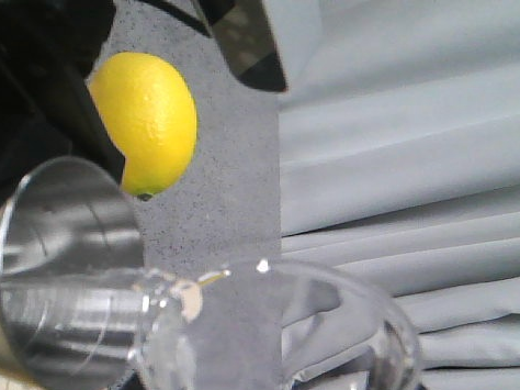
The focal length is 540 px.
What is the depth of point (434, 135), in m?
0.651
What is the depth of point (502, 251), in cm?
56.9
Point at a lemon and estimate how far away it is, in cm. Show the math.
Location: (140, 96)
Endpoints: (126, 51), (171, 183)
Span in the image = √((171 - 126)² + (183 - 51)²) = 139 px
Actual span ≈ 7.9 cm
Distance = focal length × actual span / span in the image = 540 × 7.9 / 139 = 30.7 cm
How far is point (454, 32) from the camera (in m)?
0.683
